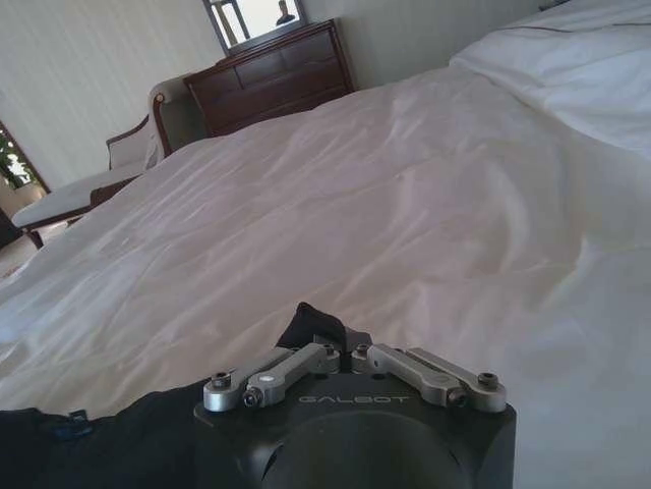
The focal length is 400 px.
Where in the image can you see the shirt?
[310, 324]

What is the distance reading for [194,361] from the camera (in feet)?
1.287

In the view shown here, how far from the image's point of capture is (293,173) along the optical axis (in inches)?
30.88

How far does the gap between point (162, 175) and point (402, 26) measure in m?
2.387

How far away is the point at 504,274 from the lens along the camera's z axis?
1.119 feet

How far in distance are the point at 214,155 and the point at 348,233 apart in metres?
0.778

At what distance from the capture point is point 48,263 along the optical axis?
0.819m

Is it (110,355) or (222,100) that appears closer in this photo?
(110,355)

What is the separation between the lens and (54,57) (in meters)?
3.204

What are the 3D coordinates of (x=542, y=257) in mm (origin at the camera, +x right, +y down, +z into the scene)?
(195, 9, 351)

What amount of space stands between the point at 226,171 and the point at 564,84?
27.34 inches

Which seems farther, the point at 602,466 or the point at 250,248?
the point at 250,248

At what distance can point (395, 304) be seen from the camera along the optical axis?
1.237 ft

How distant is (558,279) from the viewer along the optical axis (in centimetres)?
30.6

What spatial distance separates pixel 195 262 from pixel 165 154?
250.5 centimetres

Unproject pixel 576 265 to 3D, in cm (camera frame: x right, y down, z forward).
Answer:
(20.3, 1.5, 31.6)

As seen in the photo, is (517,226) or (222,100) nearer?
(517,226)

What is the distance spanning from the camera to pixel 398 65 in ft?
9.771
